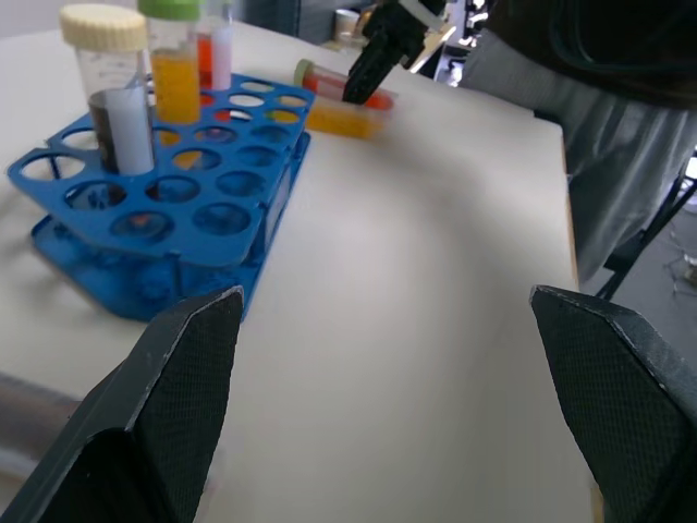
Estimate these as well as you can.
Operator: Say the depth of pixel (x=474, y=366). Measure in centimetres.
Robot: 23.2 centimetres
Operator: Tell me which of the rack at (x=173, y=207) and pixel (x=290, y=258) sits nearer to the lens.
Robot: The rack at (x=173, y=207)
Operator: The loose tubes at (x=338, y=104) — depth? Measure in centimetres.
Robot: 43.8 centimetres
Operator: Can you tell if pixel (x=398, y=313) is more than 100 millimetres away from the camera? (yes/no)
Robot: Yes
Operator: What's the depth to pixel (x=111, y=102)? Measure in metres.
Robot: 0.203 metres
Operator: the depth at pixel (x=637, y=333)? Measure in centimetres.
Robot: 7.0 centimetres
